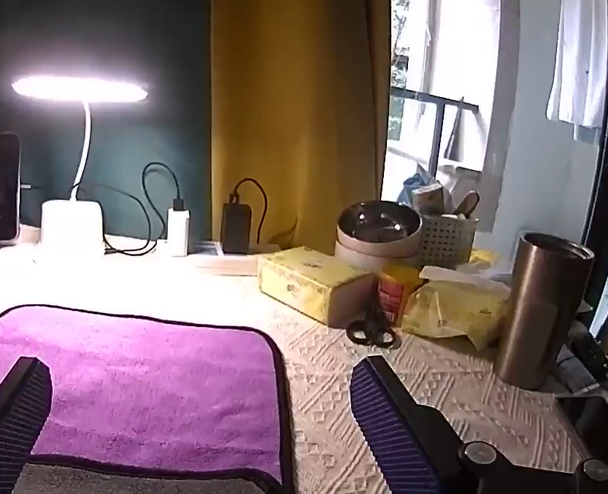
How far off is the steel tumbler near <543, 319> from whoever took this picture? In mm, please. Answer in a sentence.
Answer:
In this image, the depth of the steel tumbler near <543, 319> is roughly 415 mm.
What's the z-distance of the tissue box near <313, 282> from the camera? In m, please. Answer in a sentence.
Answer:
The tissue box near <313, 282> is at a depth of 0.532 m.
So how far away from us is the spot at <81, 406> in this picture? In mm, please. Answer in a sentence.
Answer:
The range from the camera to the spot at <81, 406> is 313 mm.
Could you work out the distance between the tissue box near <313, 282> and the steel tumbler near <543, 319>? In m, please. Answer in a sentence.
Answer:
Between the tissue box near <313, 282> and the steel tumbler near <543, 319>, the distance is 0.269 m.
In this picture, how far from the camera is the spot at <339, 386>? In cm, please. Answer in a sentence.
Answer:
The camera sees the spot at <339, 386> at a depth of 41.8 cm.
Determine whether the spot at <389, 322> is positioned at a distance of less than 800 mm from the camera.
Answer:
yes
